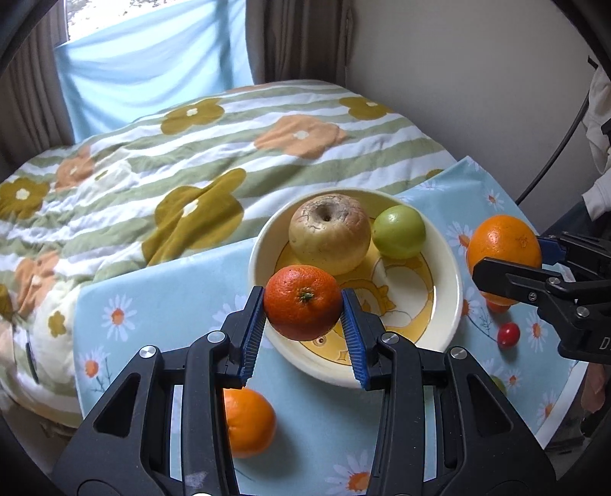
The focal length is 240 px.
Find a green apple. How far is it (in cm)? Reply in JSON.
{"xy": [399, 232], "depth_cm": 20.1}
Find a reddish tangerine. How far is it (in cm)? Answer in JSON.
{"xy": [303, 301], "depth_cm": 9.8}
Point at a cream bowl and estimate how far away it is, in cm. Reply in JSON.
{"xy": [453, 301], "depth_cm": 18.0}
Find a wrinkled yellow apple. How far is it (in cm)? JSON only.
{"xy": [330, 235], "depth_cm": 17.6}
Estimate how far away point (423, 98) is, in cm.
81.3
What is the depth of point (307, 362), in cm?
15.0
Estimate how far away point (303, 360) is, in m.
0.150
